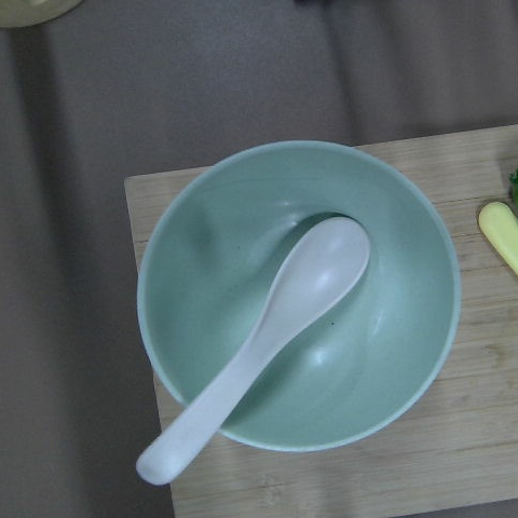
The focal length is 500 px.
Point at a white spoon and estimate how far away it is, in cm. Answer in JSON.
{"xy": [326, 263], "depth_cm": 24.6}
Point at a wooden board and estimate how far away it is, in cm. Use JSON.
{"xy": [458, 450], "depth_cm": 32.2}
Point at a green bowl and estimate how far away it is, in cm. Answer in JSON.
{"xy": [350, 375], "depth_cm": 25.4}
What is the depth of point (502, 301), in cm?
31.8
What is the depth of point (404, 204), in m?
0.21
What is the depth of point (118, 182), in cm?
32.2
